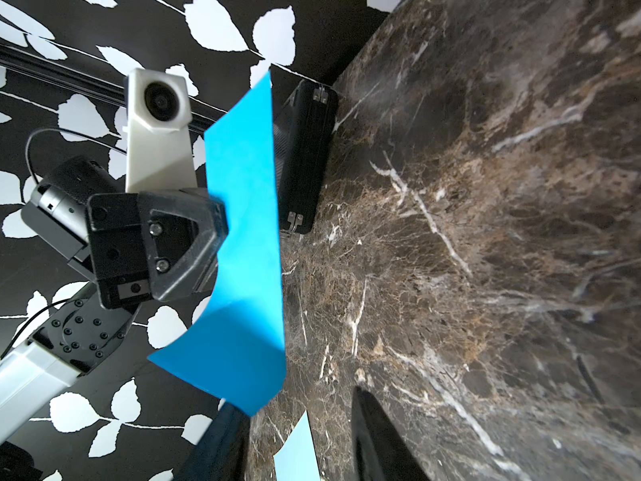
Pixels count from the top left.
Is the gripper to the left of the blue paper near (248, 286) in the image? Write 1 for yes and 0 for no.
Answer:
0
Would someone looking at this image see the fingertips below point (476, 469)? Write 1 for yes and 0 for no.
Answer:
0
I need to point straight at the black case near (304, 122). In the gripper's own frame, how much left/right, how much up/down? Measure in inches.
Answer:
right by 0.3 inches, then up by 2.5 inches
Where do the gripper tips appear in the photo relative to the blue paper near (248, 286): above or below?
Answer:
below
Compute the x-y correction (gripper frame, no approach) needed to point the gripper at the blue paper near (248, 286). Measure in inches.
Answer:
left by 0.9 inches, then up by 0.8 inches
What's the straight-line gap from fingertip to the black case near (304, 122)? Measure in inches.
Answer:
~14.4 inches
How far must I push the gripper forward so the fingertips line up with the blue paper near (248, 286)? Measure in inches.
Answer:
~1.4 inches
